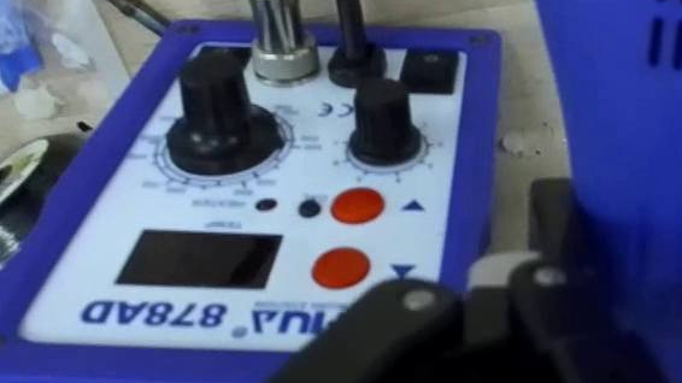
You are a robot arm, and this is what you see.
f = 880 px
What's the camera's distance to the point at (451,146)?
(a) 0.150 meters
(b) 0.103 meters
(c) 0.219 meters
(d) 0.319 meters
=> (c)
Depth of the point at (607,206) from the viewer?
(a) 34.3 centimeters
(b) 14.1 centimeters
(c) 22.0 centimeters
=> (b)
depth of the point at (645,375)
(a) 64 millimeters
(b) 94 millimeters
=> (b)
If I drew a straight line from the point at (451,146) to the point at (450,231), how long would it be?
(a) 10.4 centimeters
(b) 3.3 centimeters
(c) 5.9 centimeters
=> (b)
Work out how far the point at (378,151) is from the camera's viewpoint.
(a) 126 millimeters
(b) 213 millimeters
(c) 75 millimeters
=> (b)
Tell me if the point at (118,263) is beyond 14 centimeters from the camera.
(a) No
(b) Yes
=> (b)
